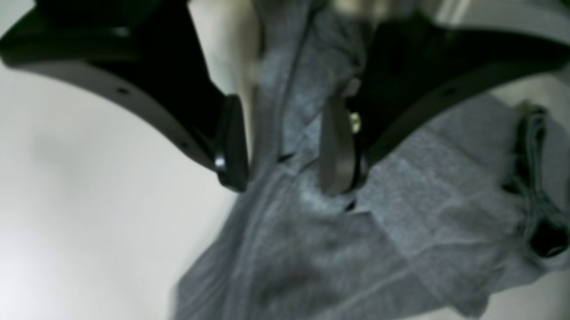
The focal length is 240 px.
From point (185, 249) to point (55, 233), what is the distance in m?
0.052

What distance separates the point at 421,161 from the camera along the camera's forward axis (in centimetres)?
16.1

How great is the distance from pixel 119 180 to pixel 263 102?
81 millimetres

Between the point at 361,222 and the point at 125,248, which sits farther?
the point at 361,222

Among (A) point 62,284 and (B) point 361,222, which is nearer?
(A) point 62,284

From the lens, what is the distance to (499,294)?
23.8 centimetres

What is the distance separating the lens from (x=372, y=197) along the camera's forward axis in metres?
0.152

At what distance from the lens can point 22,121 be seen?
0.098 meters

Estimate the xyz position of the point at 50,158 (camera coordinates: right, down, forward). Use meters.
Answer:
(-0.099, -0.001, 0.102)

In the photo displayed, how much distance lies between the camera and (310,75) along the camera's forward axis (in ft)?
0.494

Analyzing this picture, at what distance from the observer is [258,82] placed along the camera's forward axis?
140mm

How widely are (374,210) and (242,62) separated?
123 mm

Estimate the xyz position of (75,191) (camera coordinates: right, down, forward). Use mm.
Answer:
(-91, 13, 104)

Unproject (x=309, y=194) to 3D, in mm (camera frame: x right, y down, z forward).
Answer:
(14, 20, 139)

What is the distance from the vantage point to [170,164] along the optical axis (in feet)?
0.395

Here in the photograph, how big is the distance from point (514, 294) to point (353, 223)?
0.251m

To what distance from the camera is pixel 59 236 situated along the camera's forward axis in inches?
3.96

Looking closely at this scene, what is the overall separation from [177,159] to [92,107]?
0.042 m

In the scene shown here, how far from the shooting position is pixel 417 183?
15.8cm

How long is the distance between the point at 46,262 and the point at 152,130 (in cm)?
7.0
